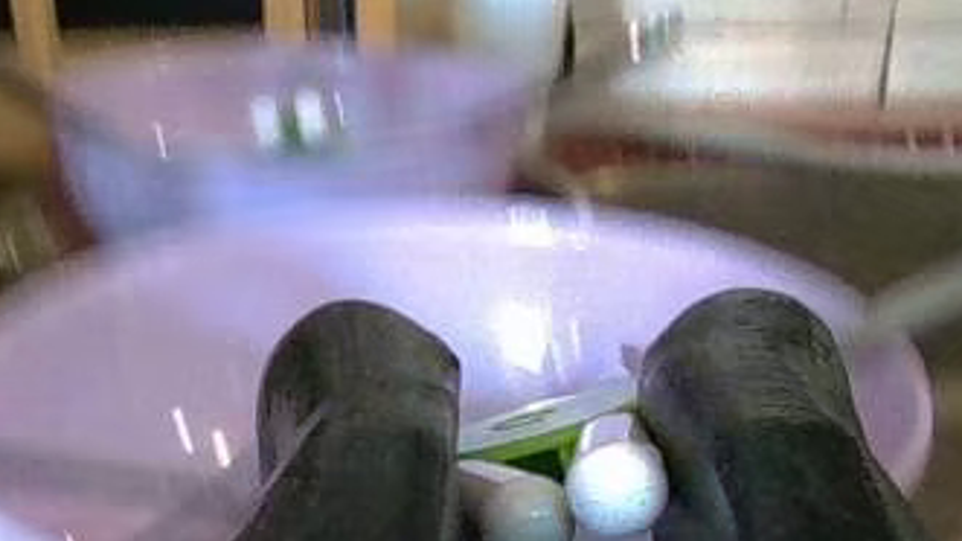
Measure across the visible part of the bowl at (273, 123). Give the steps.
Physical span ~ 14.3 cm
Endpoints: (60, 149), (530, 92)
Apparent span = sqrt((530 - 60)**2 + (149 - 92)**2) = 473 px
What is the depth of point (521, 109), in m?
0.335
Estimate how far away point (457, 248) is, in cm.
24.8
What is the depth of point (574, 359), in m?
0.236
